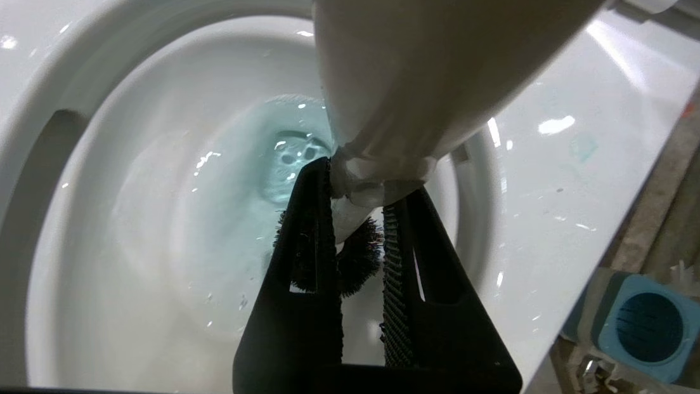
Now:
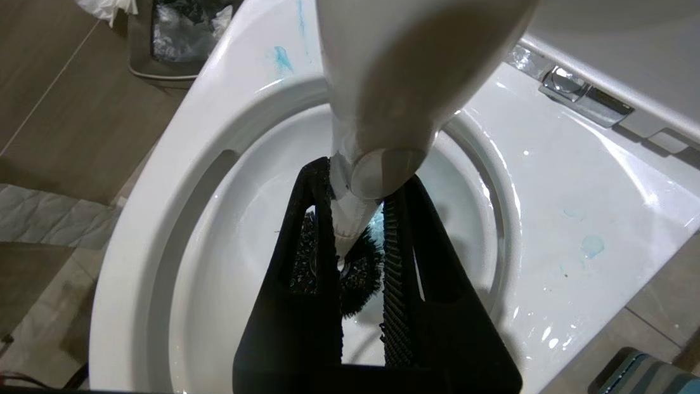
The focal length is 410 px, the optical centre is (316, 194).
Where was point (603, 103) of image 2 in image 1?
out of view
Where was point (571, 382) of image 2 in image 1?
hidden
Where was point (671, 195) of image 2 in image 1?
[655, 67]
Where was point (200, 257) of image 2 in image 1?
[57, 281]
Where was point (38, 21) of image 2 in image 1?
out of view
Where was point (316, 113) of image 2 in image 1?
[189, 43]
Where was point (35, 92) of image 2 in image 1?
out of view
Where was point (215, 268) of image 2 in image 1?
[87, 289]
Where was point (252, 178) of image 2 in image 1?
[114, 153]
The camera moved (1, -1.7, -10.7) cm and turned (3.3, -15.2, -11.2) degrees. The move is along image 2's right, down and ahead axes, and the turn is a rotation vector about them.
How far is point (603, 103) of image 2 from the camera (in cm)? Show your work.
In image 1: out of view, so can't triangulate
Depth ~ 27.6 cm
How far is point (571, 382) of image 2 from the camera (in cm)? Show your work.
In image 1: hidden, so can't triangulate
Depth ~ 63.7 cm
